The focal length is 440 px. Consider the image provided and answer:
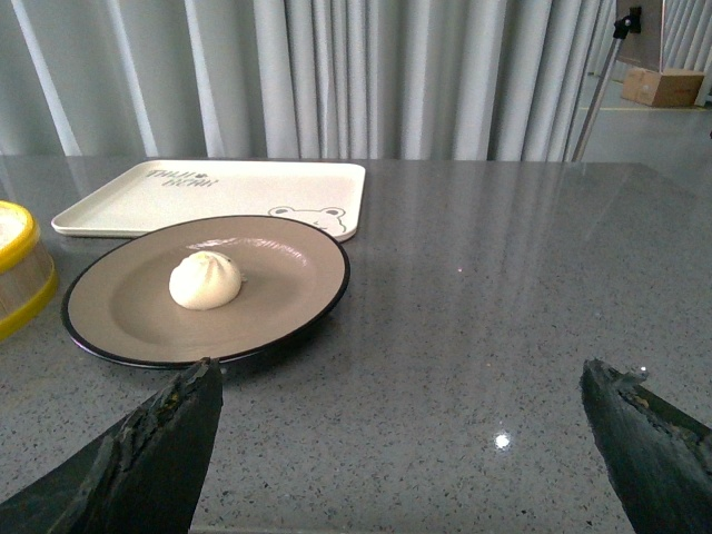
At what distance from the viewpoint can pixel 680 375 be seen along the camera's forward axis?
1.066 ft

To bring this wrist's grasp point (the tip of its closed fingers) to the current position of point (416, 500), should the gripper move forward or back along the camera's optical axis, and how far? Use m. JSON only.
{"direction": "forward", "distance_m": 0.143}

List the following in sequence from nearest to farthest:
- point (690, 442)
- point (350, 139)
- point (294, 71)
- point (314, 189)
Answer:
point (690, 442)
point (314, 189)
point (294, 71)
point (350, 139)

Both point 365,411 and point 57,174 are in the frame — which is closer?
point 365,411

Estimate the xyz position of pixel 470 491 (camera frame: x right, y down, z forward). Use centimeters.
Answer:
(6.4, 12.3, 24.8)

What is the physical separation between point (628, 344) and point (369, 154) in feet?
1.830

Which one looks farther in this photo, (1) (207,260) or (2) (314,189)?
(2) (314,189)

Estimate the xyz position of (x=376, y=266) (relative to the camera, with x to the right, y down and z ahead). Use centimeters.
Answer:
(2.1, -0.6, 46.9)

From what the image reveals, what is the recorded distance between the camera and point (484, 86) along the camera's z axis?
72.8 cm

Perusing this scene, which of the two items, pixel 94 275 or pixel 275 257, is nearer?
pixel 94 275

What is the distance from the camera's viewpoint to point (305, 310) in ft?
1.102

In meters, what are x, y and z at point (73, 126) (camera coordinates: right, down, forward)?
(-0.510, -0.264, 0.792)

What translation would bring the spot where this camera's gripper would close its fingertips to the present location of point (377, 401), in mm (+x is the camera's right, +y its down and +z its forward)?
(7, 66, 206)

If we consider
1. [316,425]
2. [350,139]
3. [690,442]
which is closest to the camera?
[690,442]

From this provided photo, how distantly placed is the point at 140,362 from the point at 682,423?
0.277 m

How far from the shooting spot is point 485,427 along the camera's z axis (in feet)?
0.937

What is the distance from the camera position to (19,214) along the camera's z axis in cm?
42.7

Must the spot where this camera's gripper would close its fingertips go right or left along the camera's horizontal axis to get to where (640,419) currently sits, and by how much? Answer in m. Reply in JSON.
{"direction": "right", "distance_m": 0.044}

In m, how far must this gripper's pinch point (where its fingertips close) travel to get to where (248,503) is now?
0.189

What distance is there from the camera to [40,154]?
2.795 ft

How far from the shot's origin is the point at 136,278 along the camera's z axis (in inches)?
15.13

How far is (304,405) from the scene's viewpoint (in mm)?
304

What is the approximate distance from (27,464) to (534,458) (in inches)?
12.07

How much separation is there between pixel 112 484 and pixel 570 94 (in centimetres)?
83.3

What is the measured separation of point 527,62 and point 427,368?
1.959 ft

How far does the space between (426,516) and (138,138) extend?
0.861 m

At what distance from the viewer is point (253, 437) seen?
281 millimetres
